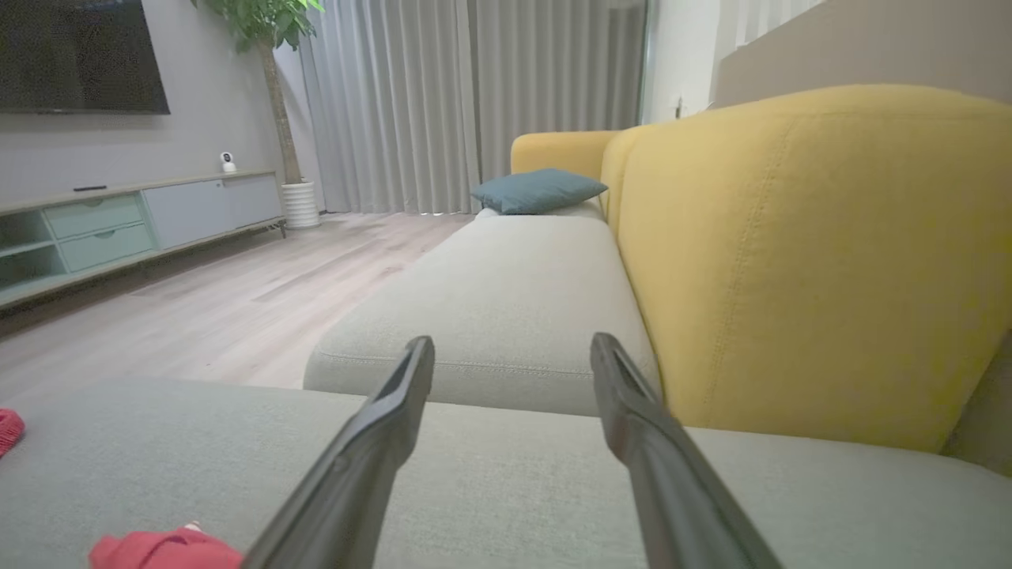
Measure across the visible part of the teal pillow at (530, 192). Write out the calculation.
Physical size ≈ 51.1 cm
Edges: (480, 201), (598, 181)
Size in pixels = √((598 - 480)² + (201 - 181)²) = 120 px
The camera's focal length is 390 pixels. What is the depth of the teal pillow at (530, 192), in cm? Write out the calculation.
Depth = focal length · physical size / size in pixels = 390 · 51.1 / 120 = 166.1 cm
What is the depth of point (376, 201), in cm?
386.4
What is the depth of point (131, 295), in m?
1.877
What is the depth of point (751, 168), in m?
0.391
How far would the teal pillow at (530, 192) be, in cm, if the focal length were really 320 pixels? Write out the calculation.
Depth = focal length · physical size / size in pixels = 320 · 51.1 / 120 = 136.3 cm
